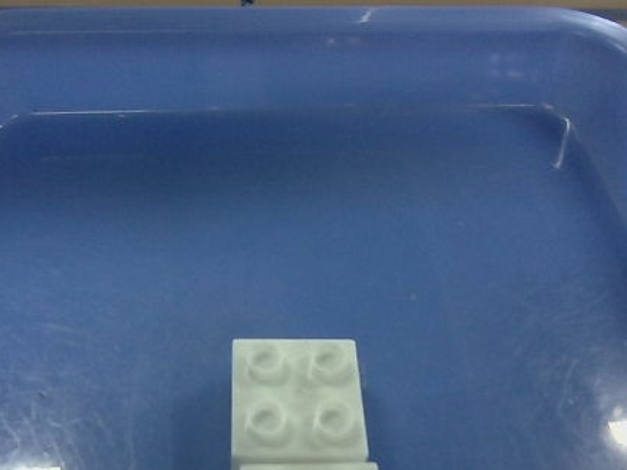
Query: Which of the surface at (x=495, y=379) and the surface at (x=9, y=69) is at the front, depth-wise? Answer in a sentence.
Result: Of the surface at (x=495, y=379) and the surface at (x=9, y=69), nearest the camera position is the surface at (x=495, y=379).
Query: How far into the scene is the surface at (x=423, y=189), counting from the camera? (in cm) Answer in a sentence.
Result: Measured from the camera, the surface at (x=423, y=189) is 24.5 cm away.
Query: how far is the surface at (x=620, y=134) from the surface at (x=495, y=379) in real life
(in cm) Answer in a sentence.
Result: Between the surface at (x=495, y=379) and the surface at (x=620, y=134), the distance is 11.3 cm.
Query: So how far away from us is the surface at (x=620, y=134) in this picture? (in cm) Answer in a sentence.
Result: The estimated depth of the surface at (x=620, y=134) from the camera is 25.8 cm.
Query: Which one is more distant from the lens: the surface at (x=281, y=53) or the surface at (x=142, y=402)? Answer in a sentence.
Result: Of the surface at (x=281, y=53) and the surface at (x=142, y=402), the more distant from the viewpoint is the surface at (x=281, y=53).
